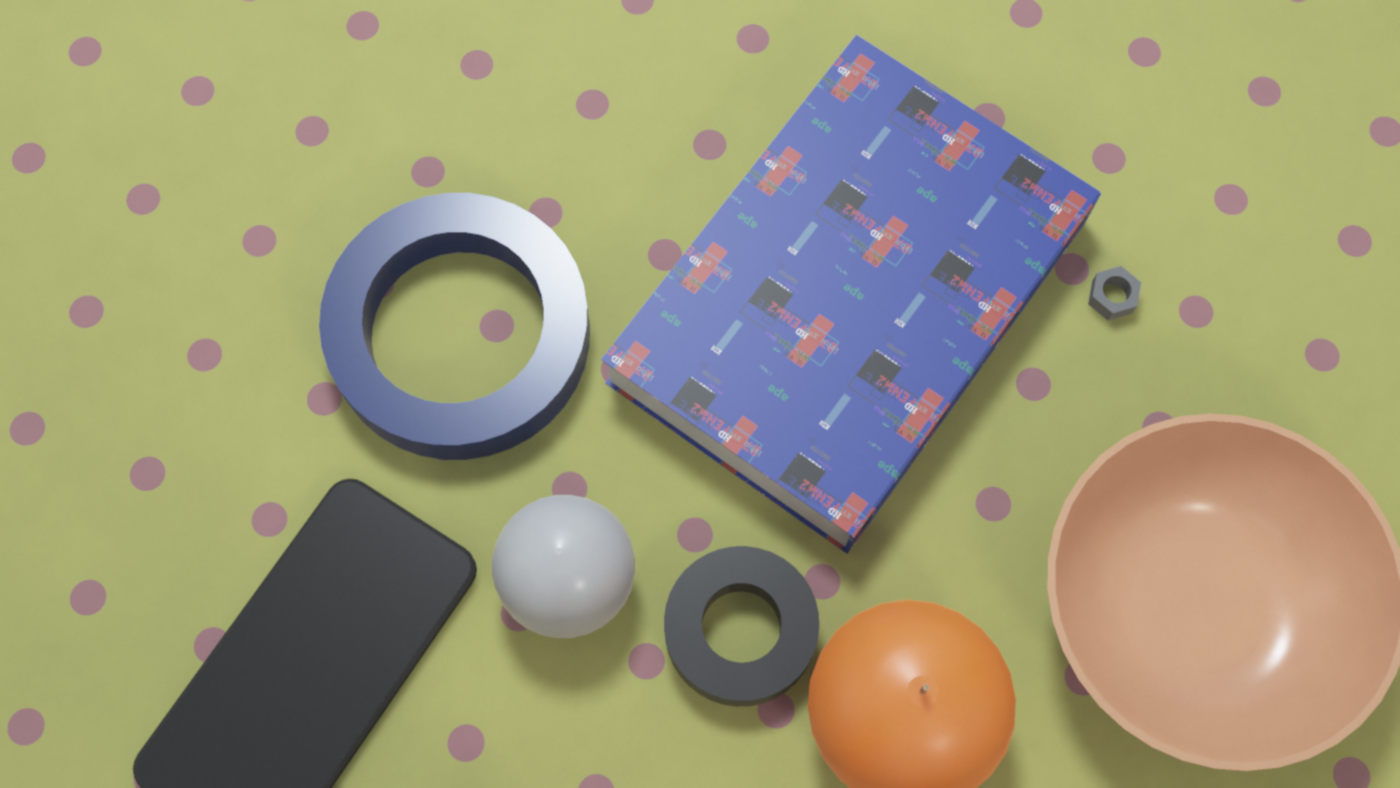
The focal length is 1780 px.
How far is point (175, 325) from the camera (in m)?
0.767
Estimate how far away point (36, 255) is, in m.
0.776
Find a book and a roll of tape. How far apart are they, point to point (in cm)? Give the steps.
Book: pixel (849, 291), depth ~ 73.7 cm
Roll of tape: pixel (417, 244), depth ~ 75.7 cm
Gap in the image plane ~ 18.3 cm
Depth gap = 75.7 - 73.7 = 2.0 cm
Distance = sqrt(gap in the image plane**2 + depth gap**2) = sqrt(18.3**2 + 2.0**2) = 18.4 cm
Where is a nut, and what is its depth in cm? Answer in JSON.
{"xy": [1121, 281], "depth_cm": 76.8}
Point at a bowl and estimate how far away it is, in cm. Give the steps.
Position in the image: (1227, 592)
Edge pixels: (1224, 415), (1224, 768)
Span in pixels = 768 - 415 = 353 px
Physical span ~ 13.8 cm
Depth = focal length * physical span / span in pixels = 1780 * 13.8 / 353 = 69.6 cm
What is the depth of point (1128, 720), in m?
0.682
